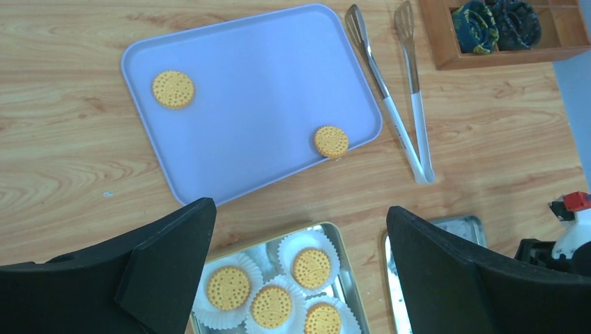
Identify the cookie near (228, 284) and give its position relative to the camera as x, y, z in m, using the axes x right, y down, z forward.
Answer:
(-0.083, 0.133, 0.346)
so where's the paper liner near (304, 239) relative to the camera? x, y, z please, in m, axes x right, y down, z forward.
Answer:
(0.005, 0.088, 0.381)
